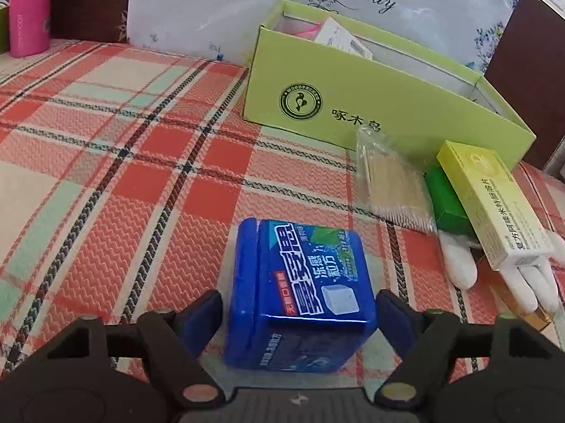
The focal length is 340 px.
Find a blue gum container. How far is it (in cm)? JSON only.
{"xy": [302, 299], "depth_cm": 11.3}
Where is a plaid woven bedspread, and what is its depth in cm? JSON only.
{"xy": [103, 175], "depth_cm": 20.0}
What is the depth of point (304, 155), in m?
0.274
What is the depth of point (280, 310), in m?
0.108
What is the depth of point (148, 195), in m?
0.201
